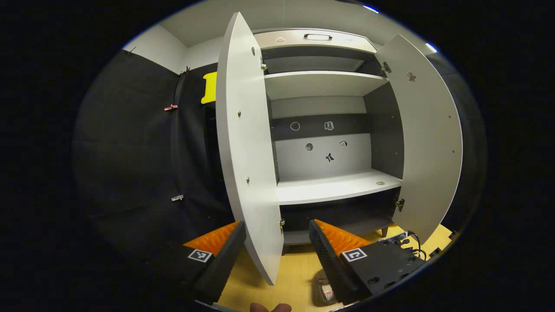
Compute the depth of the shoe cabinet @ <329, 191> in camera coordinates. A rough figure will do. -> That's 43 cm.
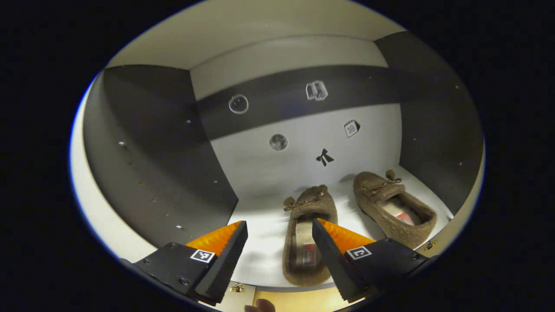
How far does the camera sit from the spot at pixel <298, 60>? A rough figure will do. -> Close to 21 cm.
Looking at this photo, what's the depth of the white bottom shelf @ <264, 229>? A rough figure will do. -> It's roughly 25 cm from the lens.
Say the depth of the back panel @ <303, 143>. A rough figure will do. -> Depth: 28 cm.
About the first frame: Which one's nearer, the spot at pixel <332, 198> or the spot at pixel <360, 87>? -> It looks like the spot at pixel <332, 198> is nearer.
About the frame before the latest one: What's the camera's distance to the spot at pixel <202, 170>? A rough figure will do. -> Estimated at 85 cm.
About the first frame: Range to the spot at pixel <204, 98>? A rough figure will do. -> About 83 cm from the camera.
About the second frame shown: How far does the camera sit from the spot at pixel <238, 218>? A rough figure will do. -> Its depth is about 30 cm.
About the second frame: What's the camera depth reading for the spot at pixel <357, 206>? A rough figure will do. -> Looks like 24 cm.
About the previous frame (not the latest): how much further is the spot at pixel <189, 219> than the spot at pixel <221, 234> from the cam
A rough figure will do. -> Estimated 67 cm.
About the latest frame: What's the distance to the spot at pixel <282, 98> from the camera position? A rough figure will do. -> Estimated at 25 cm.
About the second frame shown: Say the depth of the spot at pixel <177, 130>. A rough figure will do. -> Its depth is about 20 cm.
